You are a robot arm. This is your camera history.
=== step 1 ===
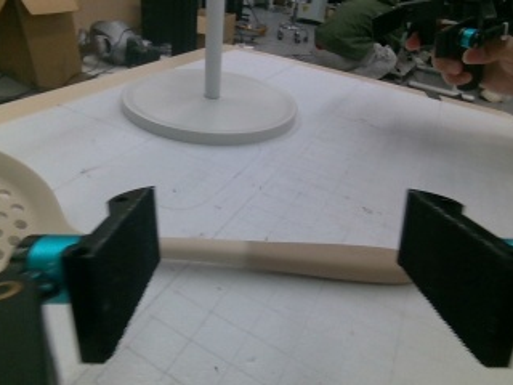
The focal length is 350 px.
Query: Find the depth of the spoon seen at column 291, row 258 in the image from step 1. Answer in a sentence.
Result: The depth is 0.212 metres.
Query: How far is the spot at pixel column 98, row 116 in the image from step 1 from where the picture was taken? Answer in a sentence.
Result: It's about 0.367 metres away.
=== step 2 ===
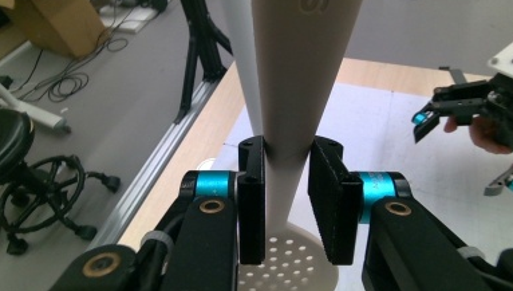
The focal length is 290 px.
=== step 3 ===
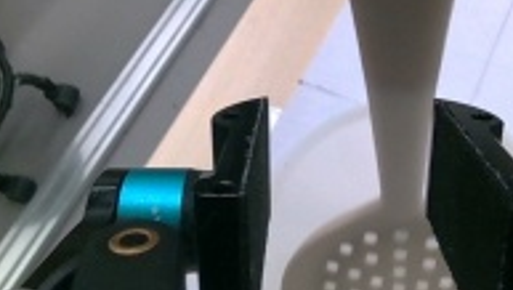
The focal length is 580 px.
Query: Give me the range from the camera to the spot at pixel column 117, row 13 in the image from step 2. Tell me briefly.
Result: About 2.092 metres from the camera.
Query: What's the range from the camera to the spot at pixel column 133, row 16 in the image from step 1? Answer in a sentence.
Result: Its depth is about 2.793 metres.
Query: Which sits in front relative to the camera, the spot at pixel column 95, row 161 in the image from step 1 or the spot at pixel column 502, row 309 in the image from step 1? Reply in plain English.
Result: Looks like the spot at pixel column 502, row 309 in the image from step 1.
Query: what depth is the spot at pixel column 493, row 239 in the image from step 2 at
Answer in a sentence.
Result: Its depth is about 0.356 metres.
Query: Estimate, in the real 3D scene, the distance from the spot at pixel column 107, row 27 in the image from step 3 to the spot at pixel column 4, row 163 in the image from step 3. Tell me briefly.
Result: Looks like 0.385 metres.
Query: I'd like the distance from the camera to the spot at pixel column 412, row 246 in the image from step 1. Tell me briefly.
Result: Close to 0.099 metres.
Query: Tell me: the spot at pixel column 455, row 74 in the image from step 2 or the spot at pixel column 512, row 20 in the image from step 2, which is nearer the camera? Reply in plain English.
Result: Closer: the spot at pixel column 455, row 74 in the image from step 2
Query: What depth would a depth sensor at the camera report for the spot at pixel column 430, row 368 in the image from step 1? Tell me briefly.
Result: Around 0.179 metres.
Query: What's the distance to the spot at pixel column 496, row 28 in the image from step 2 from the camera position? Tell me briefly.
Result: 1.582 metres or so.
